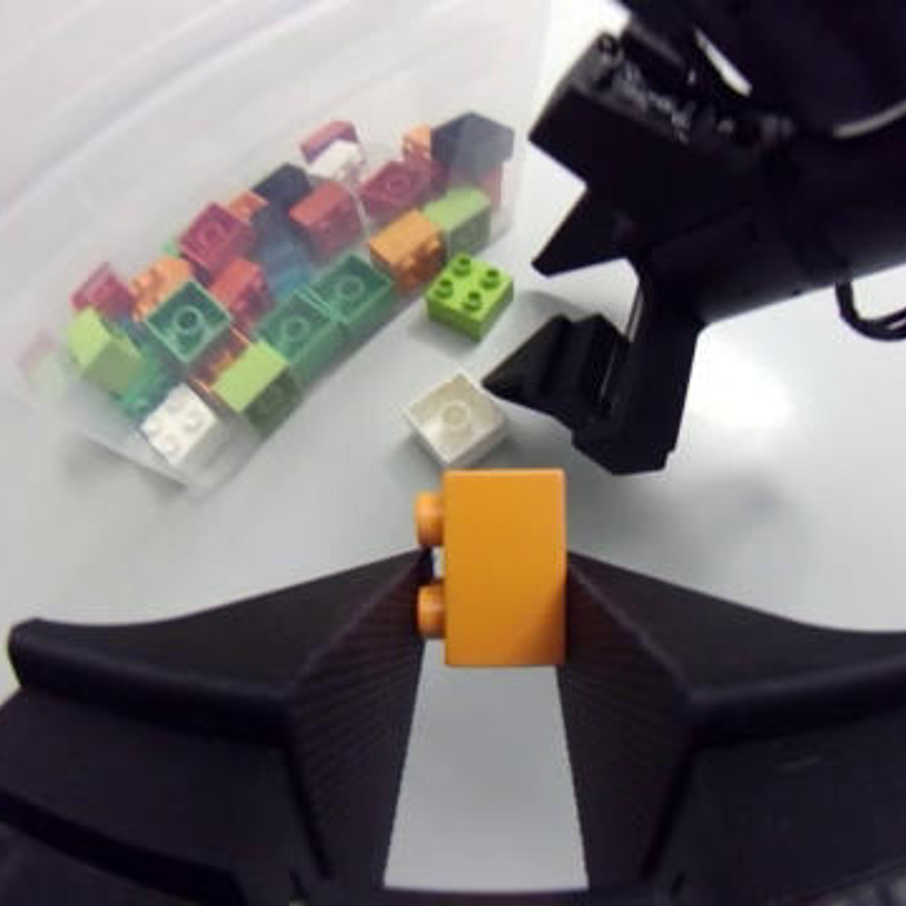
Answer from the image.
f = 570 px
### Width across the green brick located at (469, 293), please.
I'd say 3.6 cm.

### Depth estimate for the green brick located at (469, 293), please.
Estimated at 26.4 cm.

